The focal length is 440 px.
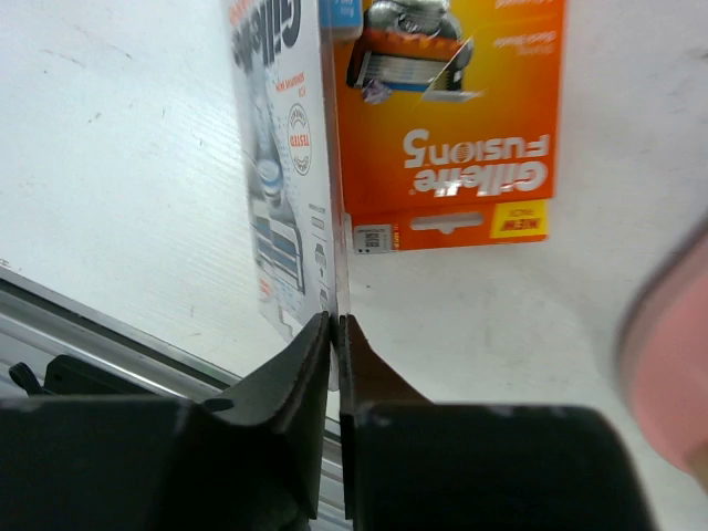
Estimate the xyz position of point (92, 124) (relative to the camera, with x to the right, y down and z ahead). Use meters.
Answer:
(-0.146, -0.082, 0.242)

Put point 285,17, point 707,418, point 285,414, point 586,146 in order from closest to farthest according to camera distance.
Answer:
point 285,414, point 285,17, point 586,146, point 707,418

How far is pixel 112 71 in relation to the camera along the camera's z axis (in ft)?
0.750

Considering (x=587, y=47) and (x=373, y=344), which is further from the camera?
(x=373, y=344)

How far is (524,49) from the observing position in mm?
182

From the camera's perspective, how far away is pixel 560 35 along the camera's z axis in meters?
0.179

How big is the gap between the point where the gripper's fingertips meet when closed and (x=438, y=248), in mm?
99

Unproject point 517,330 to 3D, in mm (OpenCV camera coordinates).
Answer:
(103, 37, 269)

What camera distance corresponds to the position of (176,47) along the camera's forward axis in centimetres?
22.0

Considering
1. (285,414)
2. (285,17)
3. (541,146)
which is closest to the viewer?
(285,414)

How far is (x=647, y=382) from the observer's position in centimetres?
24.4

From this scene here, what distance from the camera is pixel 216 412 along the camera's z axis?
2.67 inches

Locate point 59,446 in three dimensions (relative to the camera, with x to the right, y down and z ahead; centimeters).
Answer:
(-2.1, 1.3, 3.1)

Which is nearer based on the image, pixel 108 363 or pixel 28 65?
pixel 28 65

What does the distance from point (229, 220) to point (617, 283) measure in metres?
0.229

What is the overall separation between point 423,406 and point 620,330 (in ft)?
0.910

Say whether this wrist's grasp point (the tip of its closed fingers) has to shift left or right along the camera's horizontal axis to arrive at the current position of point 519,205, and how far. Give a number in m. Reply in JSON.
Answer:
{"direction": "right", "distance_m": 0.088}

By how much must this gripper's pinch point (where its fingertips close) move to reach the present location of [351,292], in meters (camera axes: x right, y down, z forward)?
(0.005, -0.003, 0.121)

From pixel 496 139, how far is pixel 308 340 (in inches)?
5.50

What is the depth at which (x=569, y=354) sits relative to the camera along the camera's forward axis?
10.71 inches

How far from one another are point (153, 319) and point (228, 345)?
0.054 metres

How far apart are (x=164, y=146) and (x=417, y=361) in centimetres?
20.2

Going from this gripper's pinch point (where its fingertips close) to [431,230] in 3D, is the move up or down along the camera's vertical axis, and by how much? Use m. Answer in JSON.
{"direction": "up", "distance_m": 0.038}

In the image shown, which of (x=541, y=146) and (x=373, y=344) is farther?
(x=373, y=344)

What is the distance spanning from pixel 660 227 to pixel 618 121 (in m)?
0.065

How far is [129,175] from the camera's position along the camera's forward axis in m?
0.253

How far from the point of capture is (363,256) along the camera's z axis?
25.8 centimetres
